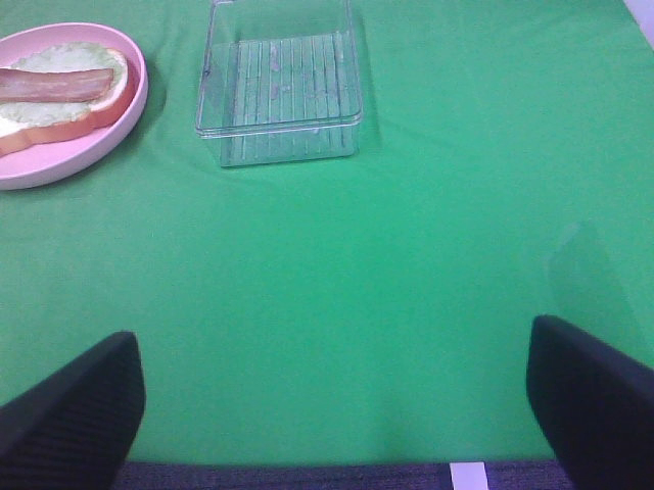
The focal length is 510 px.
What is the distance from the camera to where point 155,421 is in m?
0.320

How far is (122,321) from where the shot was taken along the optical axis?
36.0 cm

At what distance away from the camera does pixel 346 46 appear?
51.0 cm

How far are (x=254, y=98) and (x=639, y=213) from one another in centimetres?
33.0

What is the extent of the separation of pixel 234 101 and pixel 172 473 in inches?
12.40

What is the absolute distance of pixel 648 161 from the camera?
40.0cm

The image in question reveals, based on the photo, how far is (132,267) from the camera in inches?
15.11

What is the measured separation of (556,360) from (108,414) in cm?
9.2

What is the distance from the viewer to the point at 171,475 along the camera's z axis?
303 mm

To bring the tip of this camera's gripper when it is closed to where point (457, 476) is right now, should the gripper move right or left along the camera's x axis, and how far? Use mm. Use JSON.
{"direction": "right", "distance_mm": 73}

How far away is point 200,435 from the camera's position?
1.027 feet

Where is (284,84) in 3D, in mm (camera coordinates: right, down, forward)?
(-41, -136, 487)

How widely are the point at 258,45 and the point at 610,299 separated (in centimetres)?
39.2

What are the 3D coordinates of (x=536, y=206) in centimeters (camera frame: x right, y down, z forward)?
(15.7, -1.5, 38.6)

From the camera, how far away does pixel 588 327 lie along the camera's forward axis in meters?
0.330

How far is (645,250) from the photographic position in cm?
35.7

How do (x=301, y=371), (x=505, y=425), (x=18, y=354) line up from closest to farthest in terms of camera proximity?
1. (x=505, y=425)
2. (x=301, y=371)
3. (x=18, y=354)

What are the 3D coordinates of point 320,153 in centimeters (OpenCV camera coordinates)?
(-0.6, -6.1, 42.5)

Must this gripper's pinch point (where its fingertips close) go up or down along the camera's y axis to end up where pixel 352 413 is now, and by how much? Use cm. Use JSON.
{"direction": "down", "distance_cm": 8.3}

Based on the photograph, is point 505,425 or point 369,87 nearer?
point 505,425

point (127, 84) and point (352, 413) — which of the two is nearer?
point (352, 413)

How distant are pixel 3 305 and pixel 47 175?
0.347ft

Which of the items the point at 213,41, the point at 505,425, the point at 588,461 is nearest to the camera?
the point at 588,461

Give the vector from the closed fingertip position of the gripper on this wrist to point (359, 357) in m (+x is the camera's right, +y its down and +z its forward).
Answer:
(0.020, 0.054, 0.211)

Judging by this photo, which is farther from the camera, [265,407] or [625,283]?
[625,283]

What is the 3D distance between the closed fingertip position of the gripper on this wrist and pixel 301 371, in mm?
218

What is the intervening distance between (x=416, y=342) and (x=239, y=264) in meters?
0.139
